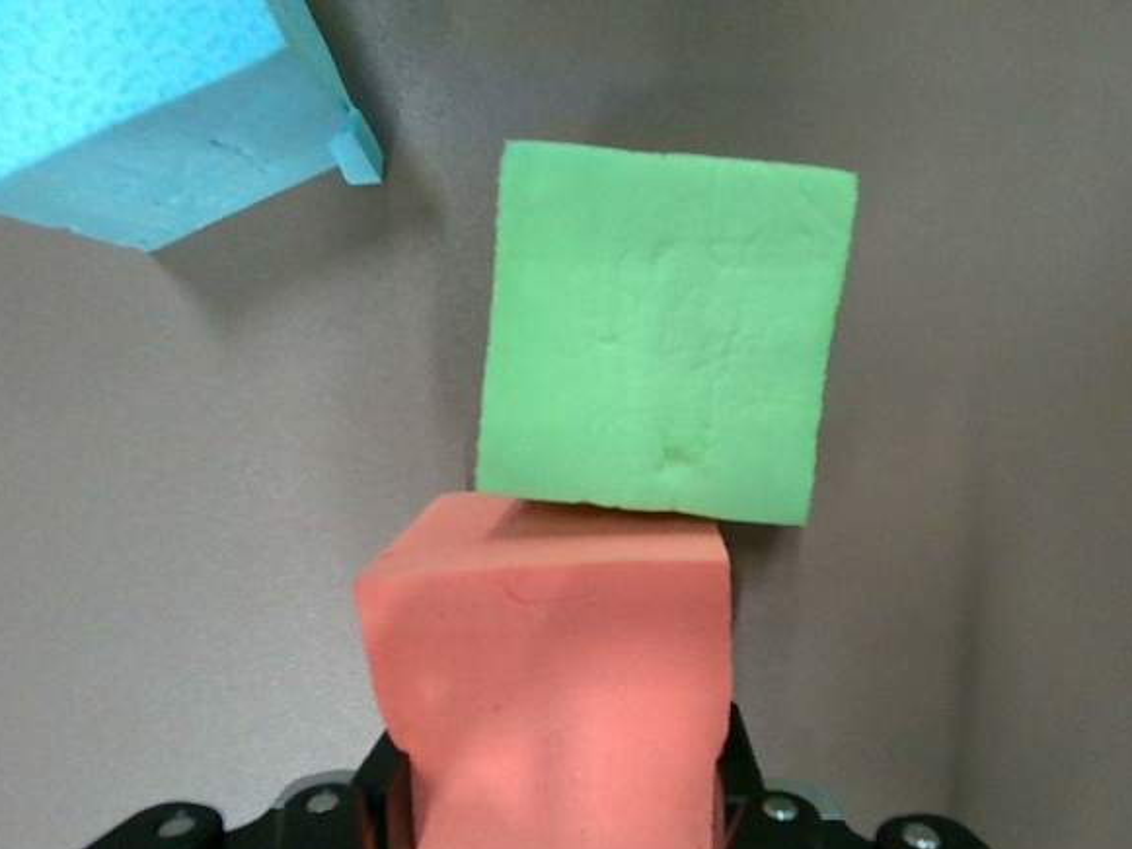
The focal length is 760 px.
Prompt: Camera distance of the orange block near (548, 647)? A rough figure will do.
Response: About 12 cm.

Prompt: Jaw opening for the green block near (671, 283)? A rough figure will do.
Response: About 6 cm.

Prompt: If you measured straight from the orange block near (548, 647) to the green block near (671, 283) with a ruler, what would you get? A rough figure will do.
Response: About 6 cm.

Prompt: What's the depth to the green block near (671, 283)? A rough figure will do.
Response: About 12 cm.

